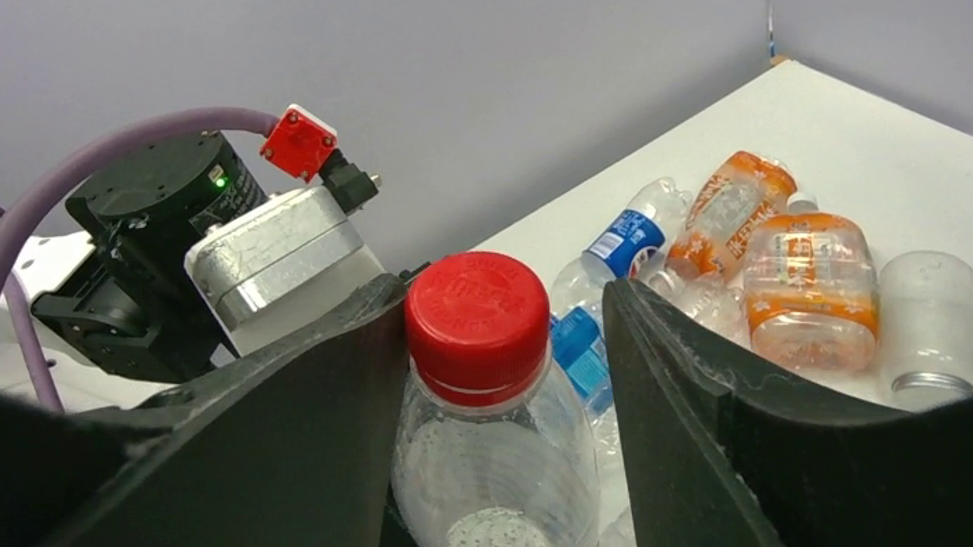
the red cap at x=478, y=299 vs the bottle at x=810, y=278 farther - The bottle
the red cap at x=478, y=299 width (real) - 1 inch
